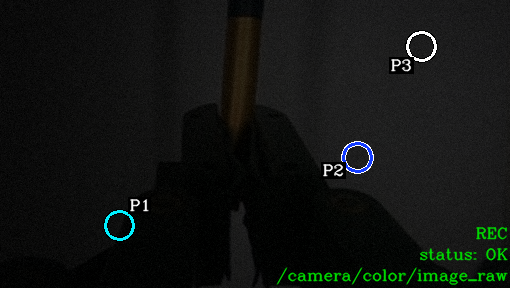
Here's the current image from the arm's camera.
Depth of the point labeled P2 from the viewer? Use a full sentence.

Looking through the camera, the point labeled P2 is about 6.4 in away.

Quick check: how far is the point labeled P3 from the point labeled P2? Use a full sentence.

The point labeled P3 and the point labeled P2 are 1.9 in apart.

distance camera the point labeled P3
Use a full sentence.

The picture puts the point labeled P3 at a depth of 6.5 in.

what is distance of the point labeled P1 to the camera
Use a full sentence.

The depth of the point labeled P1 is 5.9 in.

